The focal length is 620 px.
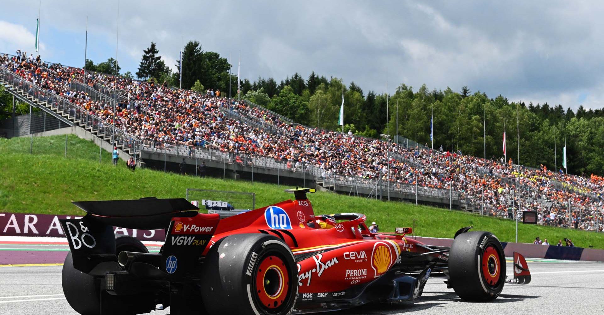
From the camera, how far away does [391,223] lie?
35531 millimetres

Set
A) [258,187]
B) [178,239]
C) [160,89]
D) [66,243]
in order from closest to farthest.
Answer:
[178,239], [66,243], [258,187], [160,89]

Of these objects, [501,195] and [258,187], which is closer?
[258,187]

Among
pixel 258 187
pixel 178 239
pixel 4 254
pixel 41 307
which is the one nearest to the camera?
pixel 178 239

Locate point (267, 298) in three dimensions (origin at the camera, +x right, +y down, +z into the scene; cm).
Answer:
(-32, 132, 583)

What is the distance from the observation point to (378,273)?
8.12 m

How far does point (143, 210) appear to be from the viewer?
5.73m

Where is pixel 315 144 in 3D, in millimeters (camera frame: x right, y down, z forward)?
(965, -989, 45812)

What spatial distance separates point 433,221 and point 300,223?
3203cm

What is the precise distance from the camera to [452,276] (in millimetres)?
9094

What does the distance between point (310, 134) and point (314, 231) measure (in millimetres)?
41636

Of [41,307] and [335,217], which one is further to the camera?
[335,217]

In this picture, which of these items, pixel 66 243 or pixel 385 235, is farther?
pixel 66 243

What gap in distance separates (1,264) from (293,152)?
1061 inches

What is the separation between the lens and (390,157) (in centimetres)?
5012

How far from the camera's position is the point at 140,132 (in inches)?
1426

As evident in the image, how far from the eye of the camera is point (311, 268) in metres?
6.95

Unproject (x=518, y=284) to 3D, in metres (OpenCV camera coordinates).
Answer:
(4.13, 2.43, 11.84)

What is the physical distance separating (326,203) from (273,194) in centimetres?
314

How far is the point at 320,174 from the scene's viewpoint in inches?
1575

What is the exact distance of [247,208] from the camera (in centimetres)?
2850

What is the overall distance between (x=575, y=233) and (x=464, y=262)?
40.4 m

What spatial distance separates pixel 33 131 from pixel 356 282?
38102 millimetres
